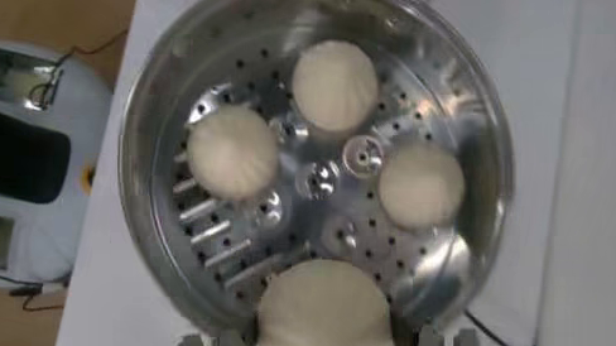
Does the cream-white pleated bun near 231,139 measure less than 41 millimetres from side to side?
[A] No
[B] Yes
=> A
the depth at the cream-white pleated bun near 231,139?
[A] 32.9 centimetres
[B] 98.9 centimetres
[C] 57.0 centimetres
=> A
